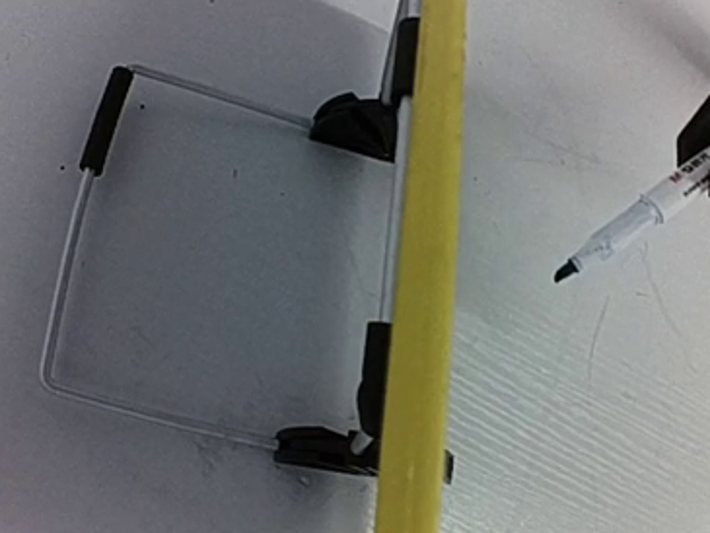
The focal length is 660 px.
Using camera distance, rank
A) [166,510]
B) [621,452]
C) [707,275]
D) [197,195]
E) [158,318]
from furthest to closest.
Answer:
[707,275], [621,452], [197,195], [158,318], [166,510]

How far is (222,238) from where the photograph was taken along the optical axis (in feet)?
0.947

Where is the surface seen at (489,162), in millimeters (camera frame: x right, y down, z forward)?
(74, -58, 360)

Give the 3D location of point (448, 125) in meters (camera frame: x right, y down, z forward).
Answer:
(0.010, -0.014, 0.066)

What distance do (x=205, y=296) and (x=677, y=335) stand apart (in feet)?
0.893

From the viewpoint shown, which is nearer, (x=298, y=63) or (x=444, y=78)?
(x=444, y=78)

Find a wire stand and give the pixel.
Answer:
(82, 286)

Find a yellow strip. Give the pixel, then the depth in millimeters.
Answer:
[428,306], 58 millimeters

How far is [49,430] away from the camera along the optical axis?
0.234 metres

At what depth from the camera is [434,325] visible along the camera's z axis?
5.8 cm

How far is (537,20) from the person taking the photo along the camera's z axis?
0.428m

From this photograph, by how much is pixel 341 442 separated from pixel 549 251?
16.4cm

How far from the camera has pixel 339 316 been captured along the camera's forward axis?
0.295 m

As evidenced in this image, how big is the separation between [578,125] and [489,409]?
0.659 ft

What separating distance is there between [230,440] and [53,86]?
0.184m

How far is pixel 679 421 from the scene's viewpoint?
0.340 meters

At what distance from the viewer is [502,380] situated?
1.018 feet

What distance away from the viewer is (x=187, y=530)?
0.238m
